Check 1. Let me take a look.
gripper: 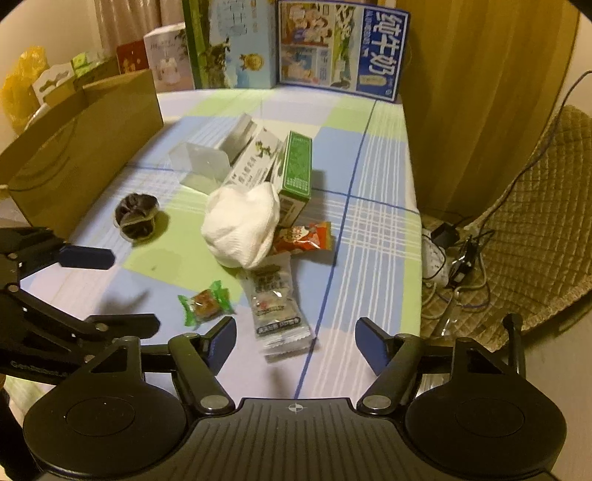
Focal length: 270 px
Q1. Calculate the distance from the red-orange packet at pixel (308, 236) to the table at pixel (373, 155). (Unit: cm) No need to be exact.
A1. Looks like 21 cm.

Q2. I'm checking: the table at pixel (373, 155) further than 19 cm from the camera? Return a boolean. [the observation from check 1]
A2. True

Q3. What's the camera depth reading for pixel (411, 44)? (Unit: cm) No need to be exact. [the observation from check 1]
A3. Estimated at 47 cm.

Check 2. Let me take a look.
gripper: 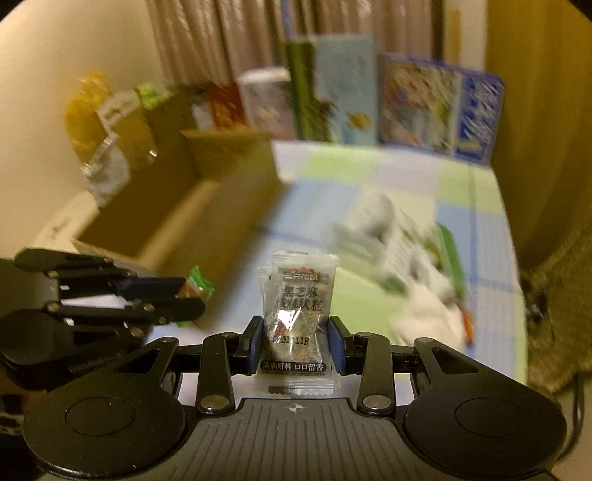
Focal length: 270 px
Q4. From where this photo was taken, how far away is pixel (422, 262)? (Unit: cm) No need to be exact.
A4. Looks like 34 cm.

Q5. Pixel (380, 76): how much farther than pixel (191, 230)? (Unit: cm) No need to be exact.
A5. Something like 20 cm.

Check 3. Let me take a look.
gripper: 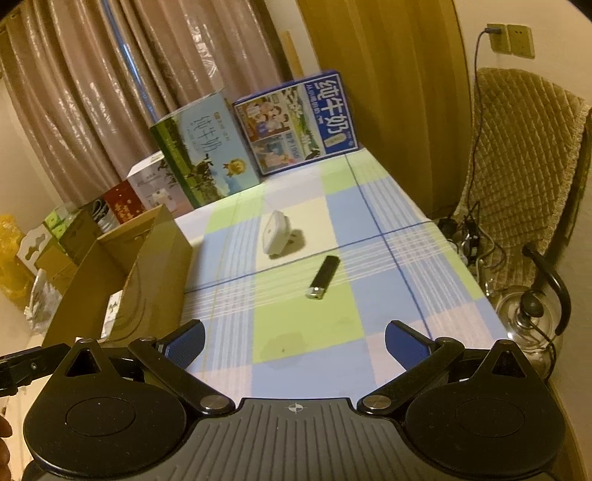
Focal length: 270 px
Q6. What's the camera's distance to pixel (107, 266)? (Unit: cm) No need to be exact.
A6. It's roughly 54 cm from the lens.

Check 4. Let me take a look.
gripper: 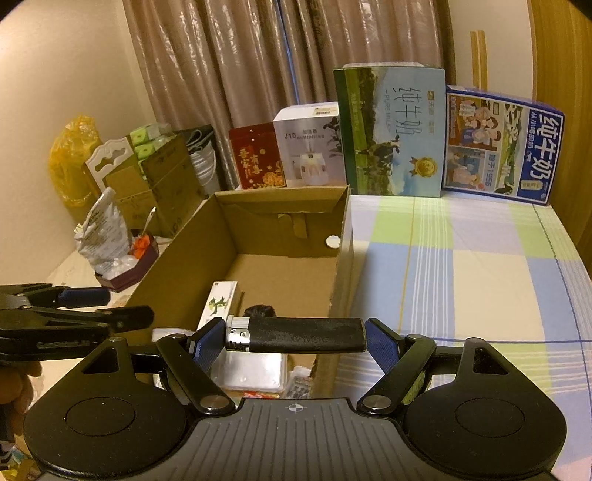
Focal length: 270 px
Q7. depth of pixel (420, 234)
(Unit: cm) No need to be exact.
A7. Maybe 45 cm.

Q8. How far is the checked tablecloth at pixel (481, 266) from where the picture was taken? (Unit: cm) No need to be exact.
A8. Approximately 37 cm.

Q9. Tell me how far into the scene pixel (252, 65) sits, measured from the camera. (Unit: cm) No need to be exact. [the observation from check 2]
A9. It's roughly 138 cm from the lens.

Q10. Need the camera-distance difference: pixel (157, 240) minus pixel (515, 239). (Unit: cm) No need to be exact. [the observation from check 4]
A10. Around 71 cm deeper.

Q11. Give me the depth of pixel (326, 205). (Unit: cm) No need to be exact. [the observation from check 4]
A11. Close to 37 cm.

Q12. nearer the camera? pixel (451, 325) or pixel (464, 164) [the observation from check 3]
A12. Pretty sure it's pixel (451, 325).

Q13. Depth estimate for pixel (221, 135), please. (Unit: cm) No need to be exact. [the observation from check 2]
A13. Close to 50 cm.

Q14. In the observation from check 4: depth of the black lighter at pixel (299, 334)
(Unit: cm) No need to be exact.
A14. Around 13 cm.

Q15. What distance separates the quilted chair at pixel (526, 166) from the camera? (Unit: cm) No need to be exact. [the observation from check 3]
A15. I'd say 50 cm.

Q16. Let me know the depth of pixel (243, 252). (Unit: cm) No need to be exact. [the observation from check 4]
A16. 48 cm from the camera.

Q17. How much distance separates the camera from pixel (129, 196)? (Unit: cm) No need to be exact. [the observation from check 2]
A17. Roughly 42 cm from the viewpoint.

